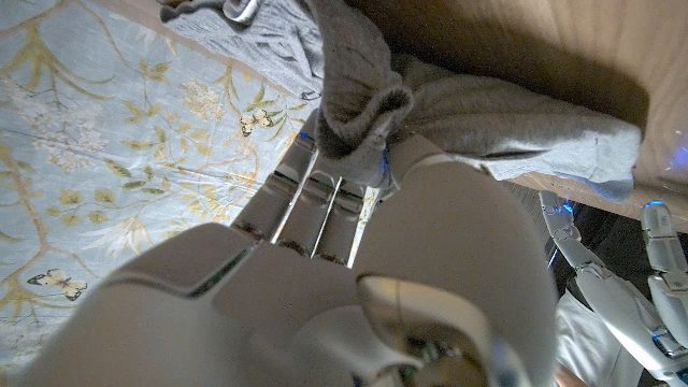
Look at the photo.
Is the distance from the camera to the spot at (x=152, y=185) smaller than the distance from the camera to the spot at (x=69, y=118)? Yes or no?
No

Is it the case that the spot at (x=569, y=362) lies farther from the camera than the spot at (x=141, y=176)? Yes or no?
Yes

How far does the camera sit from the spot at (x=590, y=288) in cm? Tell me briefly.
Close to 28 cm.

